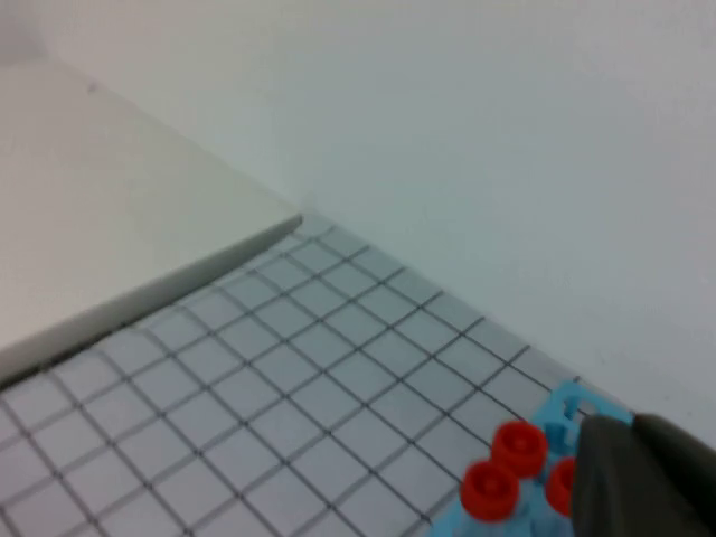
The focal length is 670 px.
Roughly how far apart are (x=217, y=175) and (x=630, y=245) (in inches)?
20.14

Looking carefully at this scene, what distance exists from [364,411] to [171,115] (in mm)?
484

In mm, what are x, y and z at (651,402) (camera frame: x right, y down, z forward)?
(219, 91, 494)

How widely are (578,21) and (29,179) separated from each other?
0.647 m

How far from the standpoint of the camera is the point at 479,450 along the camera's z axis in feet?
1.607

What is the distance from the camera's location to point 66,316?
613mm

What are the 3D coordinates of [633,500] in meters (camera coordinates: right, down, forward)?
(0.035, 0.027, 0.084)

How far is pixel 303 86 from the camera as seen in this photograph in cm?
61.2

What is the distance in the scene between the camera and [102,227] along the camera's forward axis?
72.4 cm

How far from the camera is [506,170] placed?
0.488m

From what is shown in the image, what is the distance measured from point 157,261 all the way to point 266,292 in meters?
0.128

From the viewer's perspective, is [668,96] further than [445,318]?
No

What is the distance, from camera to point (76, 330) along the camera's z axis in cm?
61.0

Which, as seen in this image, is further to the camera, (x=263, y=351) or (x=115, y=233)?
(x=115, y=233)

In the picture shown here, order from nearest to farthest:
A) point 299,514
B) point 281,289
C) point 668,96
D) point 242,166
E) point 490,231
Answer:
point 668,96
point 299,514
point 490,231
point 281,289
point 242,166

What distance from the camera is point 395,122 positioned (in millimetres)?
546

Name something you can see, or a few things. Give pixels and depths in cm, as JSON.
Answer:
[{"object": "red caps", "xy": [520, 444], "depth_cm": 38.4}]

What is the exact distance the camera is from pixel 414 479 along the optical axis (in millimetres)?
475
